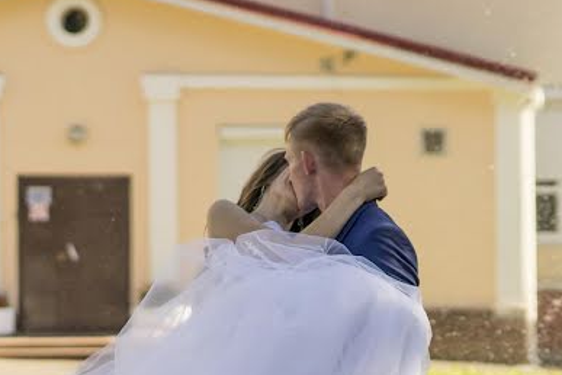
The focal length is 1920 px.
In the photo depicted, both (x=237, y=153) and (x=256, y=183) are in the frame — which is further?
(x=237, y=153)

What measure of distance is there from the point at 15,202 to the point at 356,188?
74.4ft

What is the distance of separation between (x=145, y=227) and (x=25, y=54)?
2.99m

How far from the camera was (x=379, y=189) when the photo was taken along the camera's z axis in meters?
5.40

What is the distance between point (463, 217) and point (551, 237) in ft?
6.33

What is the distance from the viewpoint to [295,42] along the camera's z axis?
2743 centimetres

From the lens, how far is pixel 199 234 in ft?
90.3

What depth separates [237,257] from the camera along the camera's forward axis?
5.63 meters

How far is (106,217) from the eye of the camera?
91.7 feet

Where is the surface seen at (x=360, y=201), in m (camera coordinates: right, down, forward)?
(0.22, 0.04, 5.37)

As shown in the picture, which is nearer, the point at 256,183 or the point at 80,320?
the point at 256,183

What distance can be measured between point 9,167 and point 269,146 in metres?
3.72

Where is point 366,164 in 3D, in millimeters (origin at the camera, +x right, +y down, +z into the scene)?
(1208, -318, 27100)

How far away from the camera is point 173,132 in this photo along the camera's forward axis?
2747cm

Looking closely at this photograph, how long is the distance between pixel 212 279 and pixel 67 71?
72.6 ft

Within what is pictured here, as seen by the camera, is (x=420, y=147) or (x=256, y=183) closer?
(x=256, y=183)

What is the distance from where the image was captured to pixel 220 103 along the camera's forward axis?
27.5 m

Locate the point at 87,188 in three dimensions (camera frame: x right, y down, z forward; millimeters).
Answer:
(-2777, 12, 27837)

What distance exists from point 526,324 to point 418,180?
8.45 ft

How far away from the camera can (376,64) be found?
27366 mm

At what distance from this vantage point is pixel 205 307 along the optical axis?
5595 millimetres
